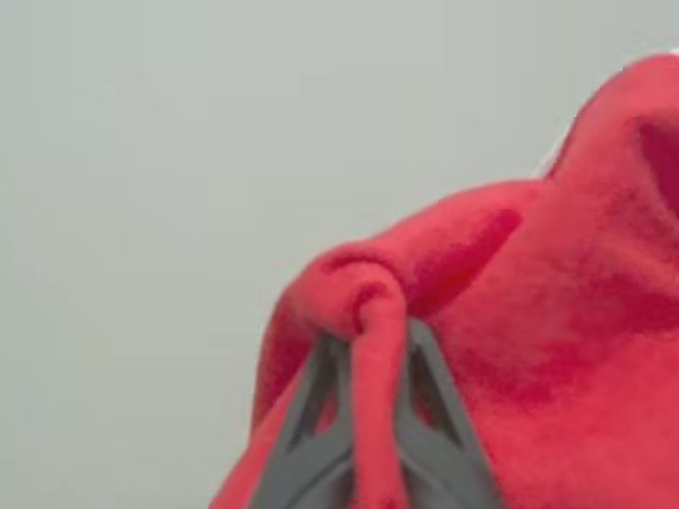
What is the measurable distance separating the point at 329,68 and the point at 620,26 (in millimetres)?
197

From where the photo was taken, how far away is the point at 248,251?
51.4 cm

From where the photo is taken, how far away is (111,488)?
558 mm

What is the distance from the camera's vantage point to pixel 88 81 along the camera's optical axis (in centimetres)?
50.0

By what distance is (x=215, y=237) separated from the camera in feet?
1.688

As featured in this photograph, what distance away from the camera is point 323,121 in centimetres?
49.4

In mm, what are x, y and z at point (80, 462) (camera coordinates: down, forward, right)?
(162, 556, -202)

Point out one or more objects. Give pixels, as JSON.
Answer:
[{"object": "hanging garment", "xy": [623, 371]}]

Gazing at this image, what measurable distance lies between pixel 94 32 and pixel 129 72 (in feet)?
0.112

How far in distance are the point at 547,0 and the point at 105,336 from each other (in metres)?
0.393

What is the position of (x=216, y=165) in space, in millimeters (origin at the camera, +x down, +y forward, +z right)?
(-62, 505, -85)

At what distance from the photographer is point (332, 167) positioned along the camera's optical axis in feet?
1.638

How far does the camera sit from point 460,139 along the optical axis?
19.23 inches

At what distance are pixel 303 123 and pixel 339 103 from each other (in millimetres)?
28

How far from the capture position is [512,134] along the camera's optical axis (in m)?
0.485
